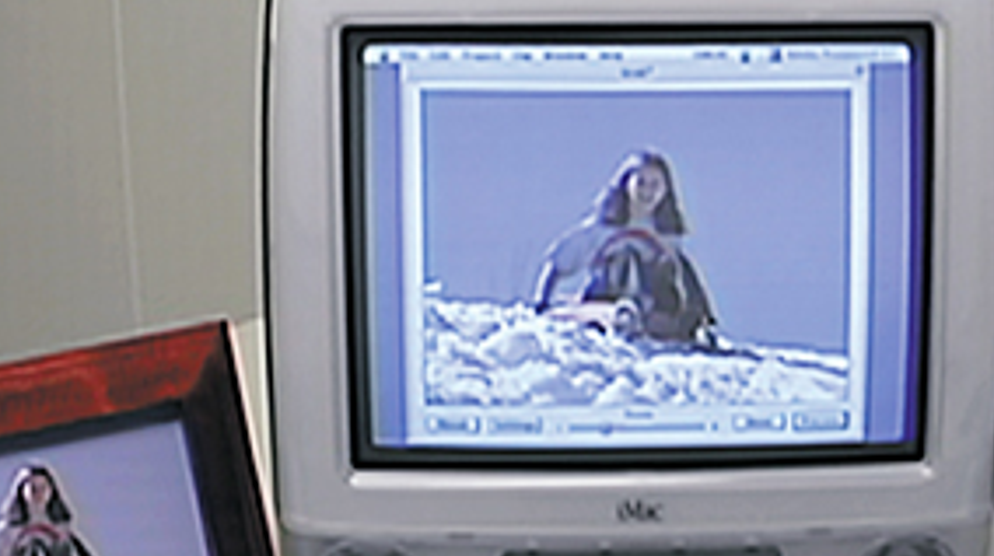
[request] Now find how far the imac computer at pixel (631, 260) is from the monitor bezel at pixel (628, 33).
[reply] Measured point to point, the monitor bezel at pixel (628, 33) and the imac computer at pixel (631, 260) are 0.11m apart.
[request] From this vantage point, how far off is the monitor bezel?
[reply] The monitor bezel has a depth from the camera of 1.64m.
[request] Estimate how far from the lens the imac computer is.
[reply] From the lens, the imac computer is about 1.67m away.
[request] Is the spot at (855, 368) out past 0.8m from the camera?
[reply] yes
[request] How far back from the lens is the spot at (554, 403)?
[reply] From the viewpoint of this photo, the spot at (554, 403) is 1.69m away.
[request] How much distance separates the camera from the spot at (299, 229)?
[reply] The camera sees the spot at (299, 229) at a depth of 1.66m.
